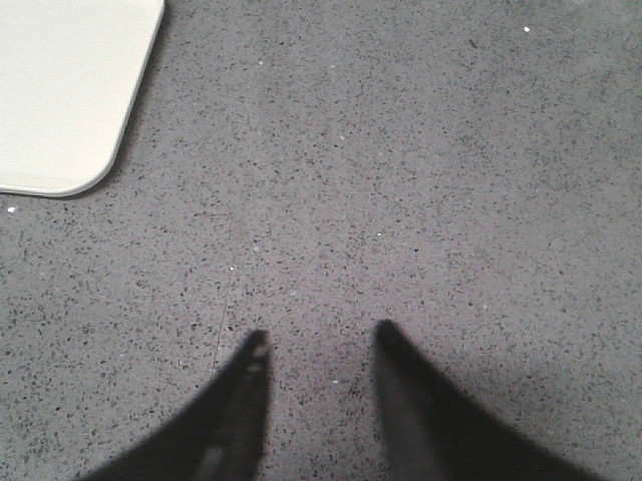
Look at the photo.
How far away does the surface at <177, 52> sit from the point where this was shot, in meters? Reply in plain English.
I'd estimate 0.406 meters.
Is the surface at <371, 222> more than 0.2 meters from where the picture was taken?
Yes.
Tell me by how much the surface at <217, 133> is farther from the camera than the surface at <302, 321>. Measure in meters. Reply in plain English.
It's 0.064 meters deeper.
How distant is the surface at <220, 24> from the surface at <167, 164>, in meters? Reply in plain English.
Best guess: 0.148 meters.
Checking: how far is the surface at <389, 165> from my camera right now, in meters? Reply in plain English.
Roughly 0.361 meters.
